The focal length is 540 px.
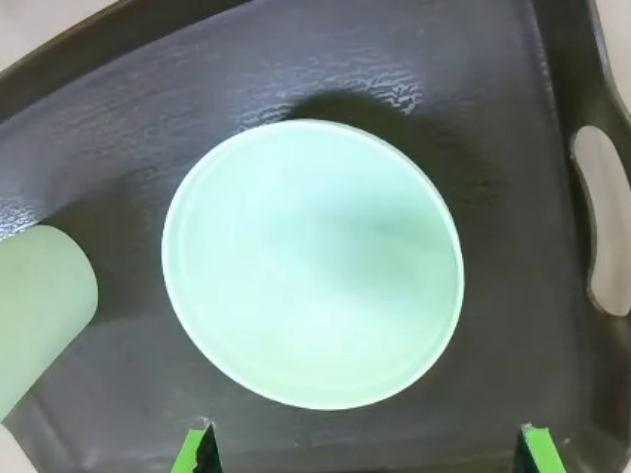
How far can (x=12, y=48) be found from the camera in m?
0.250

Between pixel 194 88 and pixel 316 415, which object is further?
pixel 316 415

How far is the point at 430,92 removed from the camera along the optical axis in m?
0.212

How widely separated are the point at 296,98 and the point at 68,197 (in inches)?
5.33

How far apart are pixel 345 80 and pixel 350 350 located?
11.6 cm

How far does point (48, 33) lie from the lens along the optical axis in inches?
9.56

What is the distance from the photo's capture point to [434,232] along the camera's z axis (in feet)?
0.619

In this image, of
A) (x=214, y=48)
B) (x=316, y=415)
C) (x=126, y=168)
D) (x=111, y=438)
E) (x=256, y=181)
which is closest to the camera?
(x=256, y=181)

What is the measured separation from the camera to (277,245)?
229 millimetres

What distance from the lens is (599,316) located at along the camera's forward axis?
0.220 meters

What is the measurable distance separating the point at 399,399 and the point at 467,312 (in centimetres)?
6.2

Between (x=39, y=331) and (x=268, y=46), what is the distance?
0.164 meters

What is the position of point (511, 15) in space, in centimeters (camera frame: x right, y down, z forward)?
(7.7, -9.1, 19.5)

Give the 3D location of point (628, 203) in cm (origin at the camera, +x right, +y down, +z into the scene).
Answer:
(12.8, -1.6, 19.6)

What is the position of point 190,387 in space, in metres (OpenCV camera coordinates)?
(-0.073, 0.086, 0.296)

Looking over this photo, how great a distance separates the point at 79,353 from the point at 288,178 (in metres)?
0.193

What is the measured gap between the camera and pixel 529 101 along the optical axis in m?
0.204

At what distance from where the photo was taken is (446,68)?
0.680ft

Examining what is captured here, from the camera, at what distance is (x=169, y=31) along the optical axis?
0.742ft

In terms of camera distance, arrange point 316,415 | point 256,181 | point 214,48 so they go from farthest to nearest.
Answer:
point 316,415 → point 214,48 → point 256,181

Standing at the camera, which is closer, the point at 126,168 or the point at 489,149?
the point at 489,149

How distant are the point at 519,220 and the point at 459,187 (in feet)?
0.098
